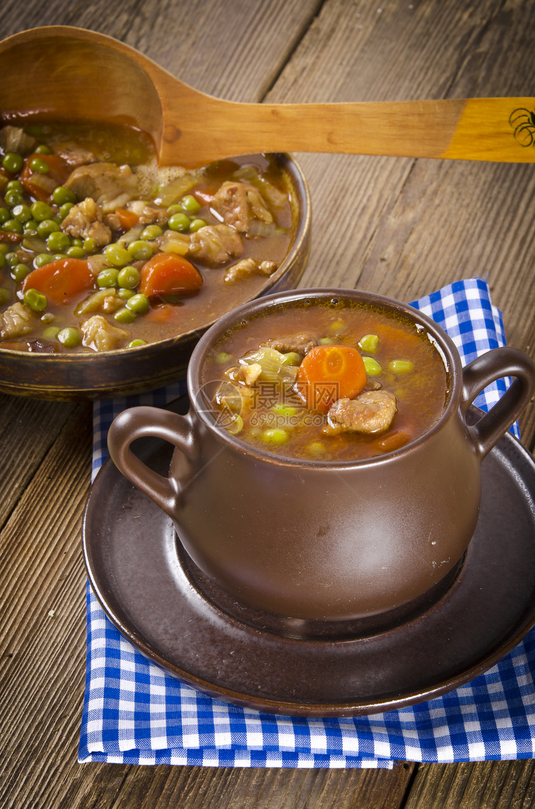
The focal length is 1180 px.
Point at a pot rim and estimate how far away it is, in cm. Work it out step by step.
Pixel: (316, 294)
Endpoints: (188, 379), (461, 367)
Span in the image = sqrt((461 - 188)^2 + (379 - 367)^2) = 273 px
Physical span: about 10.5 cm
Depth = focal length * physical span / span in the image = 1180 * 10.5 / 273 = 45.4 cm
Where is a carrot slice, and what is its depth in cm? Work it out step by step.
Pixel: (60, 279)
Endpoints: (22, 286), (93, 275)
Span in the image = sqrt((93 - 22)^2 + (286 - 275)^2) = 72 px
Physical span: about 3.8 cm
Depth = focal length * physical span / span in the image = 1180 * 3.8 / 72 = 62.3 cm
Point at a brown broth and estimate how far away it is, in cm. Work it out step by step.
Pixel: (307, 422)
Endpoints: (203, 381), (448, 378)
Span in the image = sqrt((448 - 203)^2 + (381 - 378)^2) = 245 px
Physical span: about 9.4 cm
Depth = focal length * physical span / span in the image = 1180 * 9.4 / 245 = 45.3 cm
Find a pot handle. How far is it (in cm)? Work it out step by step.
Pixel: (157, 430)
Endpoints: (142, 406), (165, 513)
Span in the image = sqrt((165 - 142)^2 + (513 - 406)^2) = 109 px
Physical span: about 4.1 cm
Depth = focal length * physical span / span in the image = 1180 * 4.1 / 109 = 44.4 cm
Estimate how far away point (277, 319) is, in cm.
48.0
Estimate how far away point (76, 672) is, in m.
0.506
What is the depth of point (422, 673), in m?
0.445
